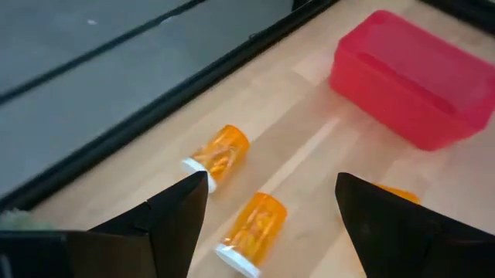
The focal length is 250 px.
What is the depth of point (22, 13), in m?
1.628
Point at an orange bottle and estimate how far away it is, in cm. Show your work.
Location: (244, 246)
Edges: (236, 220), (271, 245)
Size in the image = √((271 − 236)² + (245 − 220)²) = 43 px
True size ≈ 4.0 cm
Depth = focal length × true size ÷ size in the image = 250 × 4.0 ÷ 43 = 23.3 cm
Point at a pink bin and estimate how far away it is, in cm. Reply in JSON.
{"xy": [413, 80], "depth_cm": 28.8}
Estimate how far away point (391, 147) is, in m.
0.321
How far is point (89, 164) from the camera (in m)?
0.273
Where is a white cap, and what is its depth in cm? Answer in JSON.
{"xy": [229, 255], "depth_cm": 21.0}
